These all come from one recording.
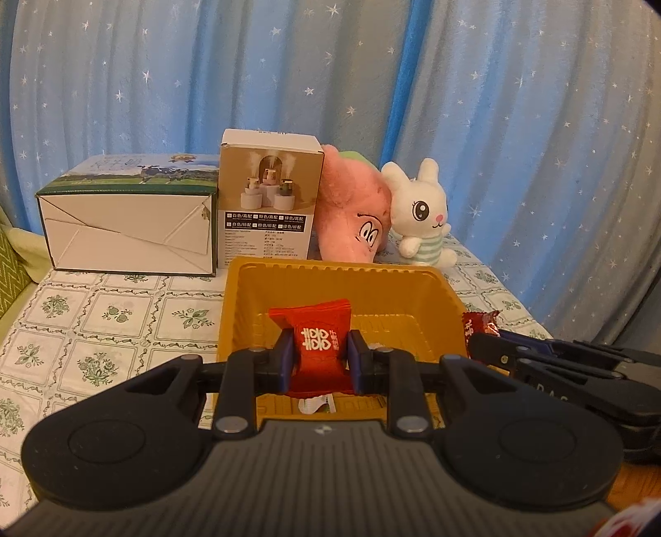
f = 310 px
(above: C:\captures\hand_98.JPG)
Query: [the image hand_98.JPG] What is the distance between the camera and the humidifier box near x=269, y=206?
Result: Approximately 15.9 inches
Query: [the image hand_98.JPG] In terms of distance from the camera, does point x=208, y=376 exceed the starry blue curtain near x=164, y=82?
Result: No
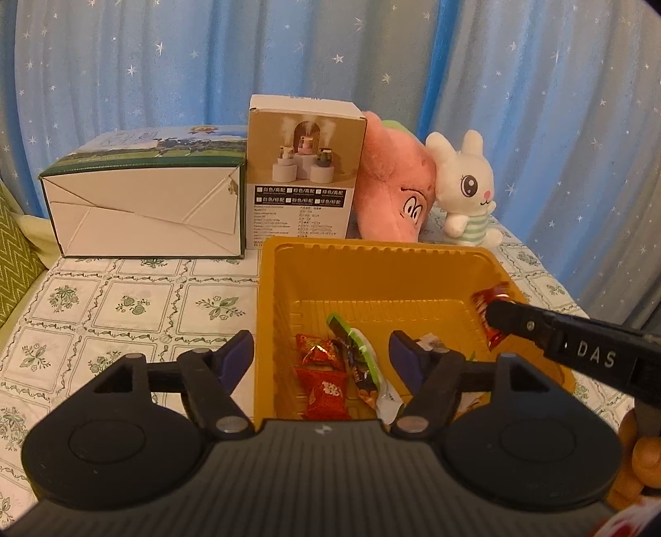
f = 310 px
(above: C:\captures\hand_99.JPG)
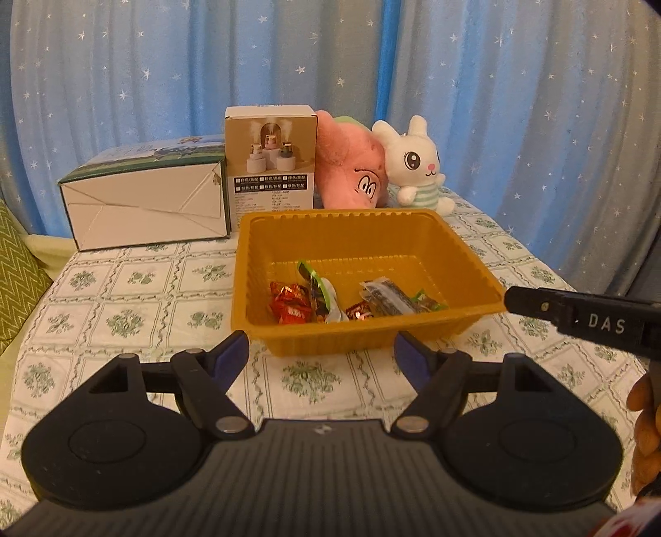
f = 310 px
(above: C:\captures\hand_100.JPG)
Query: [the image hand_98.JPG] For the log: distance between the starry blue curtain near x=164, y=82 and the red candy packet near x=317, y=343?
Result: Approximately 27.9 inches
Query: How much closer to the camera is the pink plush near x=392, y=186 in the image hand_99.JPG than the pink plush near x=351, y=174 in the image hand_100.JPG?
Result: 3.4 inches
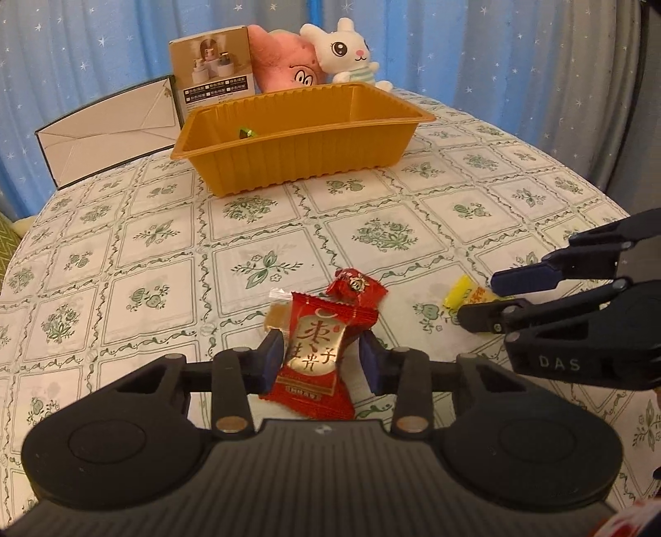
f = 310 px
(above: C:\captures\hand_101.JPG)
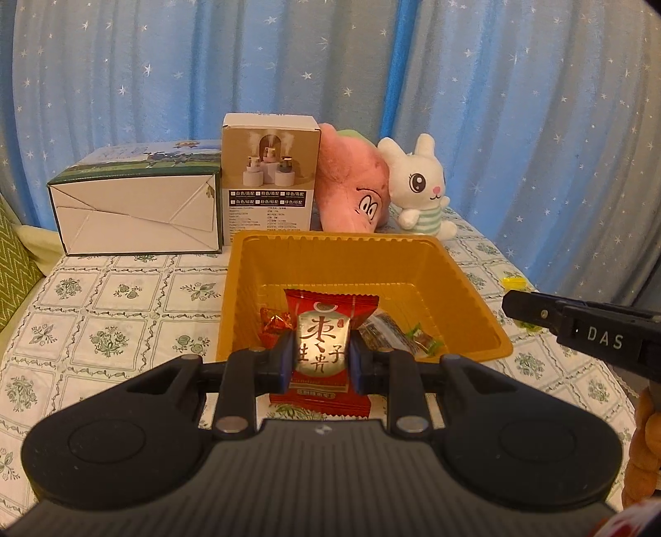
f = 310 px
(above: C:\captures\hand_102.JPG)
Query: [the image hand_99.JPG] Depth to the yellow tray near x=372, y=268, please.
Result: Approximately 13.0 inches
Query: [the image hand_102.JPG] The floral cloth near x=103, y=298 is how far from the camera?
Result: Approximately 12.8 inches
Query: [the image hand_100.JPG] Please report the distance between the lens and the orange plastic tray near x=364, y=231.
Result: Approximately 16.6 inches
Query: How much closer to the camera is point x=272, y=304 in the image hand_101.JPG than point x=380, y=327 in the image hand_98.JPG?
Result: 7.0 inches
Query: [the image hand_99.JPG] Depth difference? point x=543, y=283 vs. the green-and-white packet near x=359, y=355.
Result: Approximately 6.7 inches
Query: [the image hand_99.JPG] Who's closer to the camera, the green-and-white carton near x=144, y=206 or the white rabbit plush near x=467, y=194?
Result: The green-and-white carton
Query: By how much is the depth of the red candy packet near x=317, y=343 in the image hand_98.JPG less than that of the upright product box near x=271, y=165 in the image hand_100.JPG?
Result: 11.6 inches
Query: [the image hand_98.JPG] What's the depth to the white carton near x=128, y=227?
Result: Approximately 13.7 inches
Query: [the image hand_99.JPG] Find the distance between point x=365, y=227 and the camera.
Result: Approximately 16.0 inches
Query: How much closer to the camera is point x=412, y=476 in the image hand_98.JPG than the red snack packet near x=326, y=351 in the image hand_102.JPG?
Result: 3.7 inches
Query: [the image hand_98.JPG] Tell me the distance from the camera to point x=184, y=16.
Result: Approximately 18.7 inches
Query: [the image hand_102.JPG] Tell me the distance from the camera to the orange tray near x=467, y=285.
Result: Approximately 13.1 inches
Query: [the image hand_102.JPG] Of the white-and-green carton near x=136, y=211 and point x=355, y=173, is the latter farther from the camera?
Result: Yes
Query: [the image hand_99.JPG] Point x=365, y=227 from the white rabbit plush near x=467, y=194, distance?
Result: Approximately 5.8 inches
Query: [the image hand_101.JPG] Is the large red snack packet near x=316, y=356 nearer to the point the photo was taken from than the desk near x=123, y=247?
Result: Yes
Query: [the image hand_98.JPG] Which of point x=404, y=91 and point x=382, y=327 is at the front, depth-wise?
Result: Point x=382, y=327
